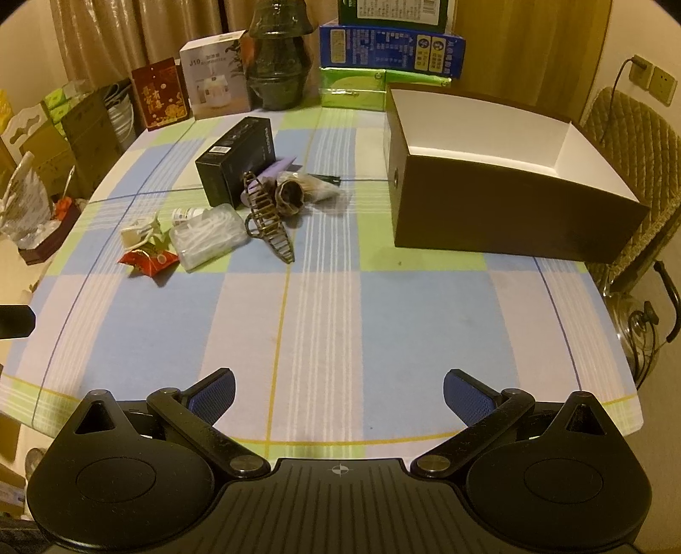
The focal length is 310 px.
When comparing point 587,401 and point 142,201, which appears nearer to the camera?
point 587,401

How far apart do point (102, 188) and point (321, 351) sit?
21.26 inches

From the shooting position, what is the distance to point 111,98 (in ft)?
3.310

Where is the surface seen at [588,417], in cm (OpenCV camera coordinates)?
(7.0, 3.4, 6.5)

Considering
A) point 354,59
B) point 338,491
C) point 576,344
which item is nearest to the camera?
point 338,491

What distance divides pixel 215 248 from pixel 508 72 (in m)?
0.874

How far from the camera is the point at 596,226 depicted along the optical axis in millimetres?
293

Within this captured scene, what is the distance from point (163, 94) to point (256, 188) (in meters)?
0.430

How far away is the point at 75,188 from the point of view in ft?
2.915

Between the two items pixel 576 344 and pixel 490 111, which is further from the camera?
pixel 490 111

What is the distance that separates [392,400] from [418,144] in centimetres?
42.2

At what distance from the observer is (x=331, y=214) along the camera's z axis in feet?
1.294

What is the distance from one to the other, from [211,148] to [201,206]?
0.293 ft

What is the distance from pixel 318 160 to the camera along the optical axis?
18.57 inches

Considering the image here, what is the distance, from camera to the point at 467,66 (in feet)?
2.069

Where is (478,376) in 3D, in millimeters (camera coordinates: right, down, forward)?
(126, 73, 263)

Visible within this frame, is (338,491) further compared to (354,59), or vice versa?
(354,59)

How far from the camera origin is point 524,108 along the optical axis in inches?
15.56

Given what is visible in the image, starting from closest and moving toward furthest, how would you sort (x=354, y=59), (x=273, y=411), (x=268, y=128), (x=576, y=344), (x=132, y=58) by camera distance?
(x=273, y=411), (x=576, y=344), (x=268, y=128), (x=354, y=59), (x=132, y=58)

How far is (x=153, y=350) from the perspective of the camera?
0.915 feet

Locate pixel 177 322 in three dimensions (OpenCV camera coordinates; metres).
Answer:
(-0.166, 0.028, 0.299)

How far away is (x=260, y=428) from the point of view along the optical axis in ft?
0.786

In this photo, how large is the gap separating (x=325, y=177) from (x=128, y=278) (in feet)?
0.982
